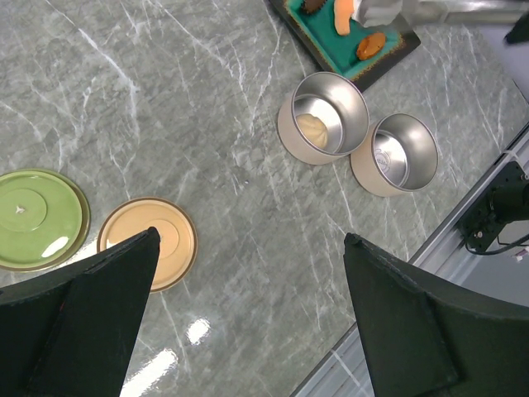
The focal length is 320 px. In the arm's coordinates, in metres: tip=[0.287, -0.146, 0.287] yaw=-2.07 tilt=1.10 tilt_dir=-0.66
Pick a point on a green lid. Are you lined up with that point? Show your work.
Green lid: pixel (41, 211)
Where the gripper would land if it went straight down: (193, 253)
Gap right in the picture ≈ -0.166 m
Gap up in the picture ≈ 0.042 m
Picture right, in the arm's axes = (cos(yaw), sin(yaw)) = (cos(-2.07), sin(-2.07)) = (-0.479, -0.878)
Picture up, in the arm's axes = (-sin(yaw), cos(yaw)) = (0.878, -0.479)
Move = gap right × picture right + gap up × picture up = -0.166 × (-0.479, -0.878) + 0.042 × (0.878, -0.479) = (0.116, 0.126) m
New position = tip + move = (0.287, -0.146) + (0.116, 0.126) = (0.403, -0.020) m
Length of the move = √(0.116² + 0.126²) = 0.171 m
Lined up (within 0.02 m)? 0.171 ≥ 0.02, so no
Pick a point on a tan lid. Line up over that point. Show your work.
Tan lid: pixel (140, 214)
Where the gripper would land if it went straight down: (193, 253)
Gap right in the picture ≈ -0.063 m
Gap up in the picture ≈ 0.045 m
Picture right, in the arm's axes = (cos(yaw), sin(yaw)) = (cos(-2.07), sin(-2.07)) = (-0.479, -0.878)
Picture up, in the arm's axes = (-sin(yaw), cos(yaw)) = (0.878, -0.479)
Move = gap right × picture right + gap up × picture up = -0.063 × (-0.479, -0.878) + 0.045 × (0.878, -0.479) = (0.070, 0.034) m
New position = tip + move = (0.287, -0.146) + (0.070, 0.034) = (0.357, -0.112) m
Length of the move = √(0.070² + 0.034²) = 0.078 m
Lined up to begin with (within 0.02 m)? 0.078 ≥ 0.02, so no
